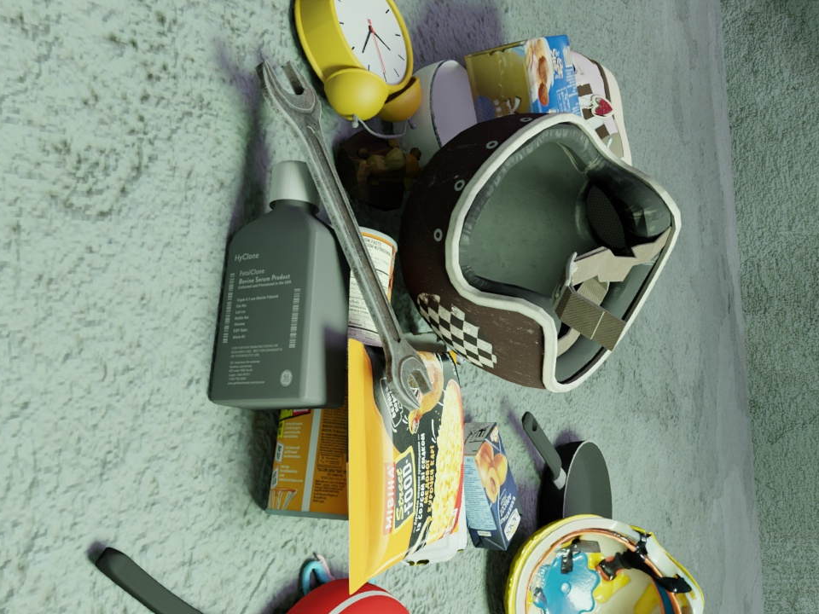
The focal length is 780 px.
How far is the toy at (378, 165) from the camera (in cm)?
69.4
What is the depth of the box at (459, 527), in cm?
72.3
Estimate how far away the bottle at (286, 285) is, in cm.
55.2
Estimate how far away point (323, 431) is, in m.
0.560
